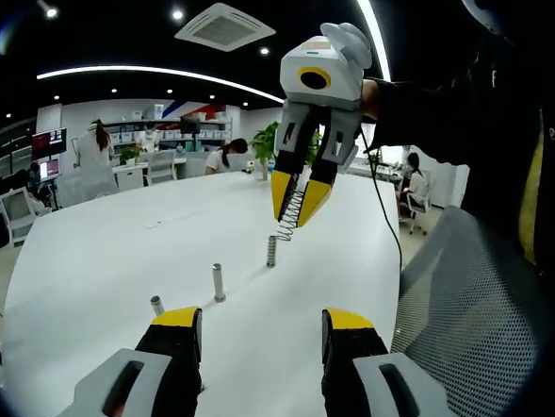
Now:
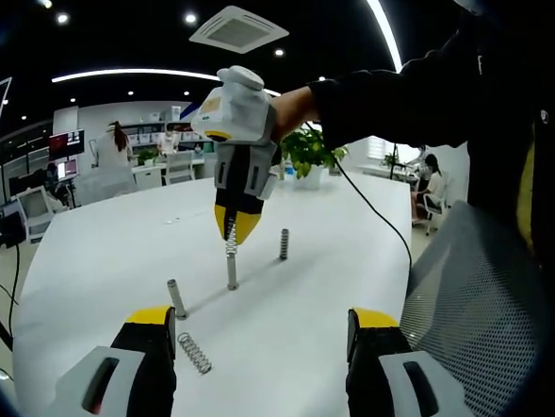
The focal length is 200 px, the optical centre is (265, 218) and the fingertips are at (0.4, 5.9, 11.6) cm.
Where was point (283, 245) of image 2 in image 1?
[270, 252]
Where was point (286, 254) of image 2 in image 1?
[274, 261]
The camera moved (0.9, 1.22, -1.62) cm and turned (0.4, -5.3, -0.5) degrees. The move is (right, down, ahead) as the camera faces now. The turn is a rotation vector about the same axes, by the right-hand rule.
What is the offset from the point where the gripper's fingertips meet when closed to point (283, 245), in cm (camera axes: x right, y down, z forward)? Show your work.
Match in image 1: (270, 252)
Lens distortion: small
Corrected for the turn = (270, 252) rotated by (-0.4, 5.3, 0.5) degrees = (288, 254)
Parallax in y = 254 − 245 = 9 px, too small to triangulate
Estimated depth ≈ 35.9 cm
Right of the camera = (x − centre x) × depth / focal length = (283 − 265) × 35.9 / 200 = 3.2 cm
Down from the camera = (y − centre y) × depth / focal length = (245 − 218) × 35.9 / 200 = 4.8 cm
Offset = (right, down, depth) − fingertips = (3.2, 4.8, 35.9) − (0.4, 5.9, 11.6) = (2.8, -1.1, 24.3) cm
If I closed now, would that point be between the fingertips? no
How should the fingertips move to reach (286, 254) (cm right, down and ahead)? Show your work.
Match in image 1: (274, 261)
Lens distortion: small
Corrected for the turn = (274, 261) rotated by (-0.4, 5.3, 0.5) degrees = (292, 263)
Parallax in y = 263 − 254 = 9 px, too small to triangulate
Estimated depth ≈ 36.6 cm
Right of the camera = (x − centre x) × depth / focal length = (286 − 265) × 36.6 / 200 = 3.8 cm
Down from the camera = (y − centre y) × depth / focal length = (254 − 218) × 36.6 / 200 = 6.6 cm
Offset = (right, down, depth) − fingertips = (3.8, 6.6, 36.6) − (0.4, 5.9, 11.6) = (3.4, 0.7, 25.0) cm
If I closed now, would that point be between the fingertips? no
